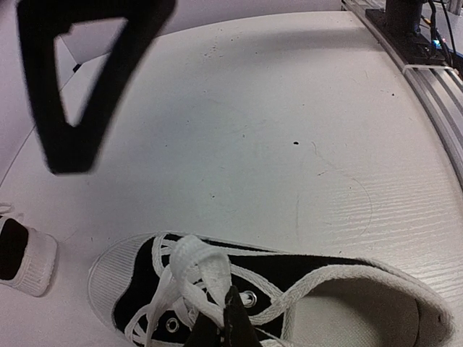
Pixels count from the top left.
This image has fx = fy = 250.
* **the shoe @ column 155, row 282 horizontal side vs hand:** Left.
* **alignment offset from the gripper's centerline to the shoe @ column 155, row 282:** 0.046 meters to the left; 0.040 meters down.
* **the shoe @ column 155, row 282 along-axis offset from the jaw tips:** 0.035 meters.
